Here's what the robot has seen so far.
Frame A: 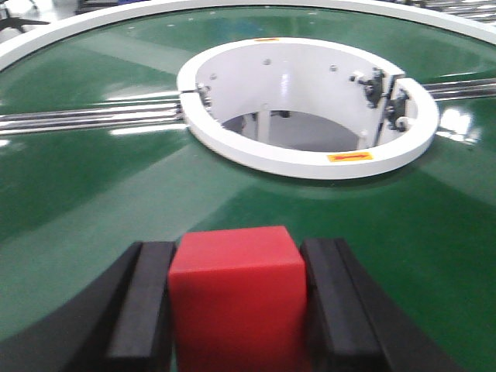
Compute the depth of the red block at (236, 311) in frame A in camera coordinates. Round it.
0.10 meters or so.
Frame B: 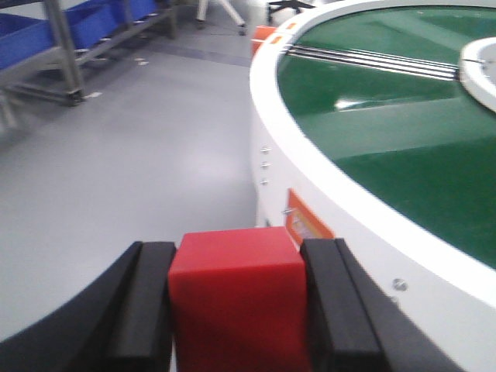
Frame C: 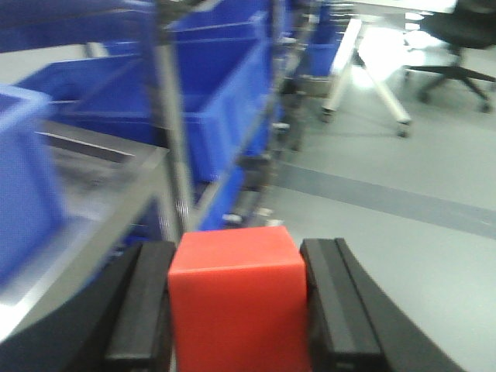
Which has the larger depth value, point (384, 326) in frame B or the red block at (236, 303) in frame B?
Probably the red block at (236, 303) in frame B.
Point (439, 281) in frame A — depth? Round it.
0.53 meters.
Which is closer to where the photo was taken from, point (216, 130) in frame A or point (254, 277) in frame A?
Point (254, 277) in frame A is nearer the lens.
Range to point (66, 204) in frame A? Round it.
I'd say 0.63 meters.
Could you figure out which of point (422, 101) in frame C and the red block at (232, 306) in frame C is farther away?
My answer is point (422, 101) in frame C.
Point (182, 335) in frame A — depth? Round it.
Roughly 0.11 meters from the viewpoint.
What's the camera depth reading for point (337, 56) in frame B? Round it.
Around 1.13 meters.
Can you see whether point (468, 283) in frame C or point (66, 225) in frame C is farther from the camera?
My answer is point (468, 283) in frame C.
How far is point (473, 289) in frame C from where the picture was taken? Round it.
Looks like 1.44 meters.
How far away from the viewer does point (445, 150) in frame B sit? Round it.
It's about 0.75 meters away.
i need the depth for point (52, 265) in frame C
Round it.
Approximately 0.42 meters.
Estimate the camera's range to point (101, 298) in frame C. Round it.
Its depth is about 0.08 meters.
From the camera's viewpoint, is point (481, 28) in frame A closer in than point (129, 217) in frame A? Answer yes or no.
No
